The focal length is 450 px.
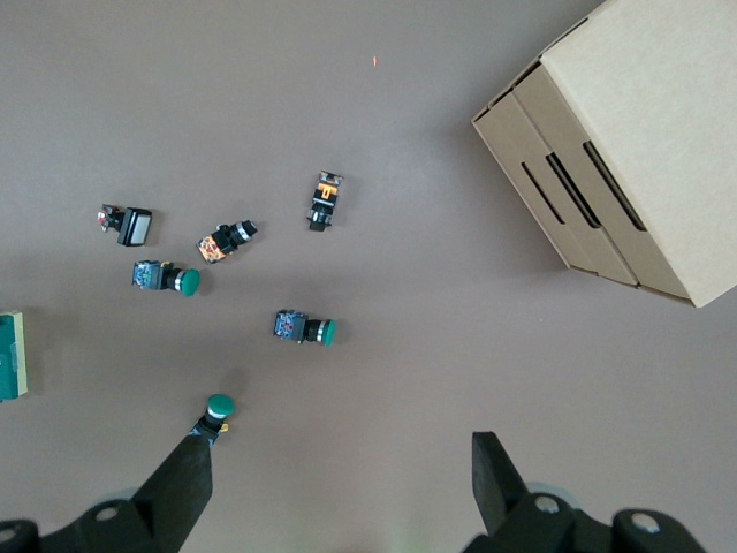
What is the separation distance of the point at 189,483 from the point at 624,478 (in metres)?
0.723

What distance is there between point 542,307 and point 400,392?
0.234 meters

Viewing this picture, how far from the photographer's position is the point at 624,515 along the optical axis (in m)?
0.099

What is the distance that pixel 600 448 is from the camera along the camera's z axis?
0.652m

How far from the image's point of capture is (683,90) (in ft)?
1.103

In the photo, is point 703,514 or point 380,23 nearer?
point 380,23

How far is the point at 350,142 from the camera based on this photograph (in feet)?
1.925

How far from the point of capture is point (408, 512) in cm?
67.0

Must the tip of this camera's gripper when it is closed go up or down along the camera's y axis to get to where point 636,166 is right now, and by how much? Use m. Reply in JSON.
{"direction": "up", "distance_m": 0.147}

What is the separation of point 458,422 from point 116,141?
2.007 ft

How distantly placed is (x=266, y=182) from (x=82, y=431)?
0.460m

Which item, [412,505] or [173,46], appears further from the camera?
[412,505]

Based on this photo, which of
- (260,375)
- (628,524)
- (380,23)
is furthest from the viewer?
(260,375)

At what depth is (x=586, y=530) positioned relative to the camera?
0.331ft

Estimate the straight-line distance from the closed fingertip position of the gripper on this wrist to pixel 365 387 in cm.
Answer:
48.6

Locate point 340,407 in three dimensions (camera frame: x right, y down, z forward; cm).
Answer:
(-4.5, 18.7, 64.4)

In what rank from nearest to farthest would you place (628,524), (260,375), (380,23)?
(628,524) → (380,23) → (260,375)

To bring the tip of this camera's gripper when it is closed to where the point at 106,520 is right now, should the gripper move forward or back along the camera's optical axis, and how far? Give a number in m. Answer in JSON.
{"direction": "back", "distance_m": 0.063}

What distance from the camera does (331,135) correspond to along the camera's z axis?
586mm

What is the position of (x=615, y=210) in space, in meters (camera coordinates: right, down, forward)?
(0.212, -0.059, 0.385)

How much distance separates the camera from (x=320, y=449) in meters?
0.655

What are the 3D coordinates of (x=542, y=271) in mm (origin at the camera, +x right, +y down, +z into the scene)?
(236, -10, 611)

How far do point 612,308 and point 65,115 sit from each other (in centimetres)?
78.5

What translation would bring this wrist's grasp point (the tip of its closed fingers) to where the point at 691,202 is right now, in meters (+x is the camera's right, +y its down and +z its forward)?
(0.264, -0.120, 0.186)

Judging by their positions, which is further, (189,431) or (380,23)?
(189,431)

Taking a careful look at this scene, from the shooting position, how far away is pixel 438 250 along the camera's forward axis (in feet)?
1.996

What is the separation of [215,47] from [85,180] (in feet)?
0.818
